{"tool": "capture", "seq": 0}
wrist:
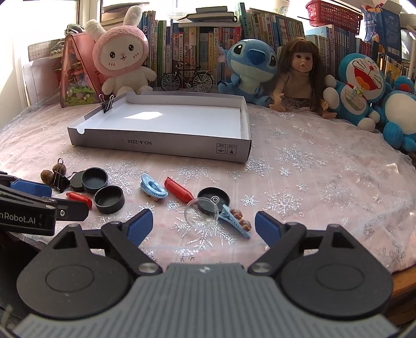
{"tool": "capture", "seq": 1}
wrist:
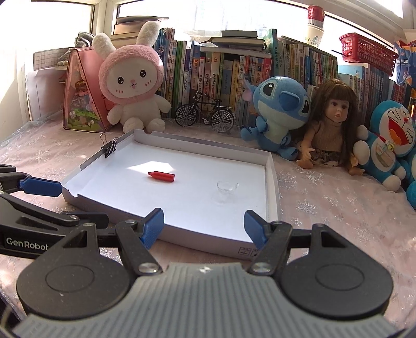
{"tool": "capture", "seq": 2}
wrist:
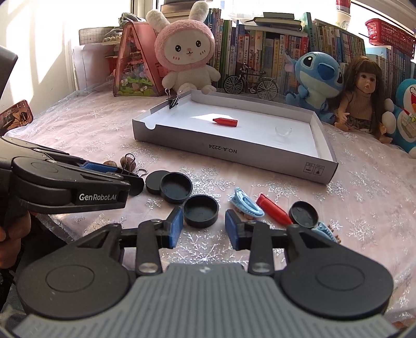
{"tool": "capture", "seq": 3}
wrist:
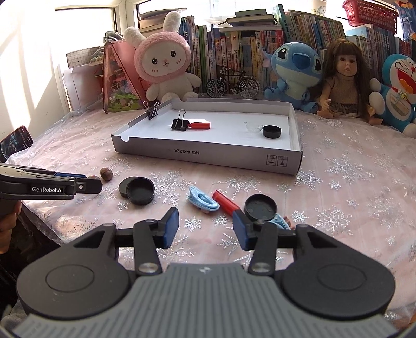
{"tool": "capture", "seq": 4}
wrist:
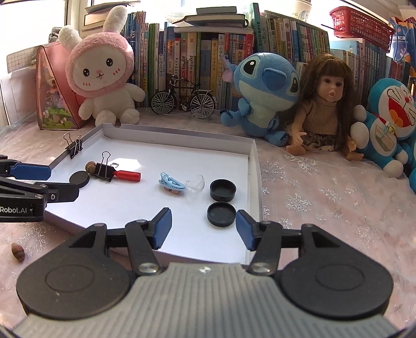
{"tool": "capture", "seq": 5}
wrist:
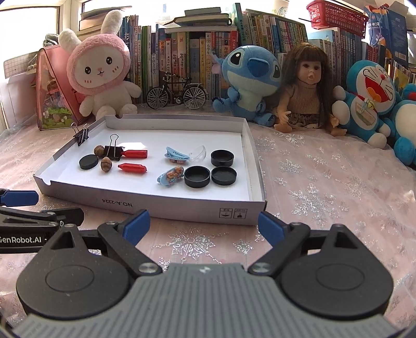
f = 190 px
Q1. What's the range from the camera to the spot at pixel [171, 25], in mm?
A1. approx. 446 mm

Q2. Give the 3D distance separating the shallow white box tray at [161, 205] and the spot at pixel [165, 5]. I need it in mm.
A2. approx. 780 mm

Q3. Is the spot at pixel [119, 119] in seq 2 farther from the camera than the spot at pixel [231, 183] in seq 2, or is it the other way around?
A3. the spot at pixel [119, 119] in seq 2

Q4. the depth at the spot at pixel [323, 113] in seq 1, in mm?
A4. approx. 398 mm

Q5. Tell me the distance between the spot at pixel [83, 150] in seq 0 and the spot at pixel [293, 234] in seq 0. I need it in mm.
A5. approx. 316 mm

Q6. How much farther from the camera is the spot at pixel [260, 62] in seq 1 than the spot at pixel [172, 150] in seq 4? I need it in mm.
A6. 147 mm

